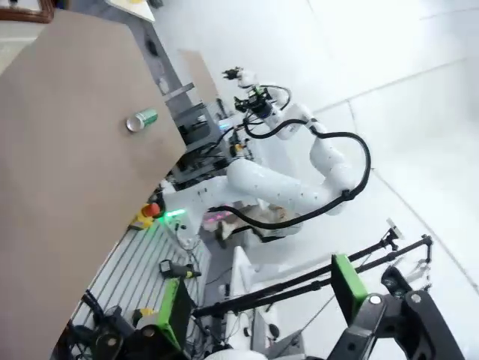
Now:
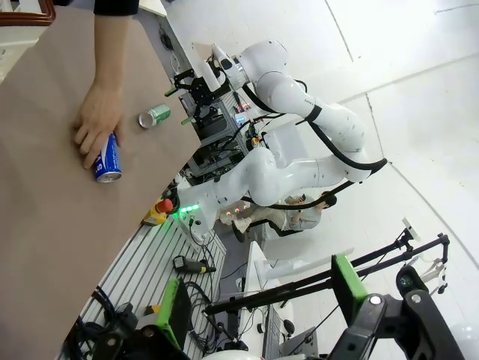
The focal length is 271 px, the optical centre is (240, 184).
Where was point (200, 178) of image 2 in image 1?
[183, 185]
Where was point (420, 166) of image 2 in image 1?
[403, 172]
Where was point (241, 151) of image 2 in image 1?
[224, 158]
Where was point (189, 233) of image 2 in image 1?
[175, 238]
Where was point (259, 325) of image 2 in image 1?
[245, 328]
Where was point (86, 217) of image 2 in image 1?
[76, 219]
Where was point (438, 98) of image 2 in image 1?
[421, 105]
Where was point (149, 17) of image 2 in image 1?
[135, 22]
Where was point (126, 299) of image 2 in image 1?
[115, 302]
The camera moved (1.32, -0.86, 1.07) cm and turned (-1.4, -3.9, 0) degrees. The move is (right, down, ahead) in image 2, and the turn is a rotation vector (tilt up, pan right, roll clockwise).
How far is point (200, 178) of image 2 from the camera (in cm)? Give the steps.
In image 1: (183, 185)
Lens distortion: small
Corrected for the turn = (183, 185) rotated by (1.4, 3.9, 0) degrees = (202, 178)
Parallax in x = 202 - 200 = 2 px, too small to triangulate
Depth by eye: about 302.0 cm
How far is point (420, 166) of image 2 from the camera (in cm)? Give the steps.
In image 1: (403, 172)
Lens distortion: too large to triangulate
Depth by eye: about 341.2 cm
